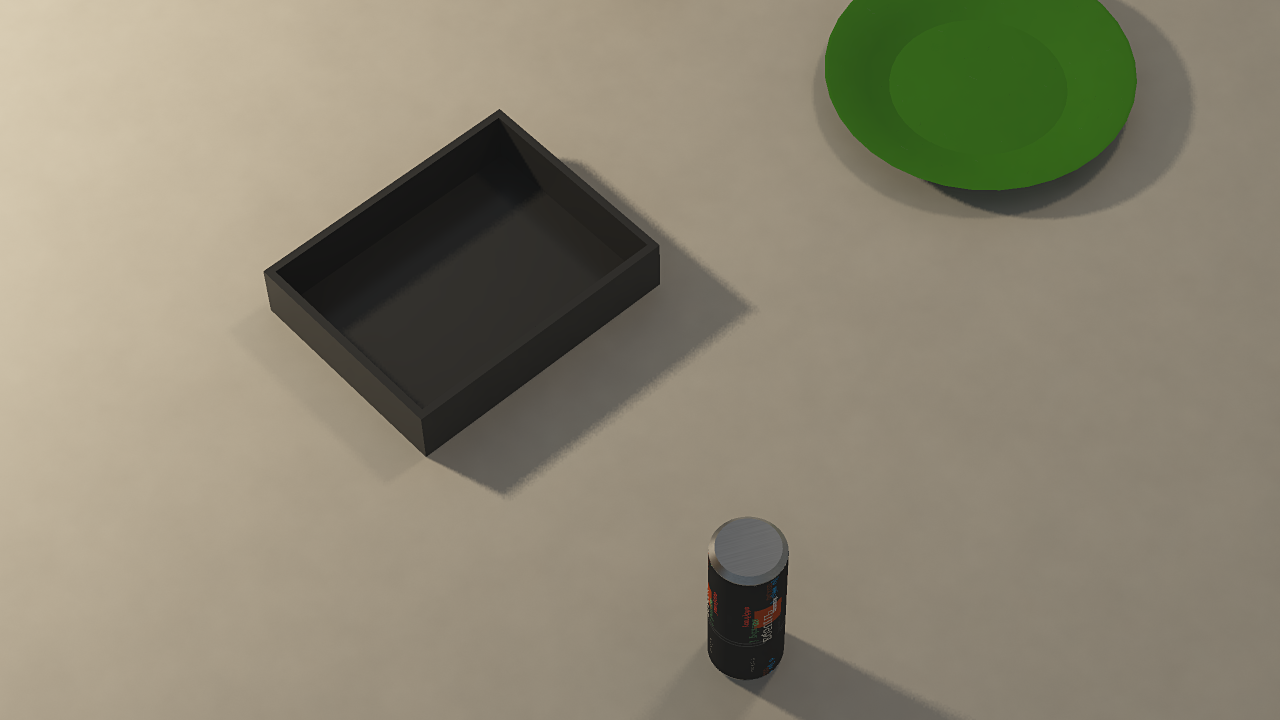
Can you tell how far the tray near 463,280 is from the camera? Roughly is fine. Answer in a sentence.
The estimated depth of the tray near 463,280 from the camera is 2.2 m.

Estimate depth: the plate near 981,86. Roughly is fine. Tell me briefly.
The depth of the plate near 981,86 is 2.3 m.

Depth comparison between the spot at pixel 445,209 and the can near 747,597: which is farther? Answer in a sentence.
Between the spot at pixel 445,209 and the can near 747,597, the greater distance from the camera belongs to the spot at pixel 445,209.

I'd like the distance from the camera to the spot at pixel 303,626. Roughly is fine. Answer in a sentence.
From the look of it, the spot at pixel 303,626 is 2.0 m from the camera.

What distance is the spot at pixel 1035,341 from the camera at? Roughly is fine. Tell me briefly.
The spot at pixel 1035,341 sits 2.2 m from the camera.

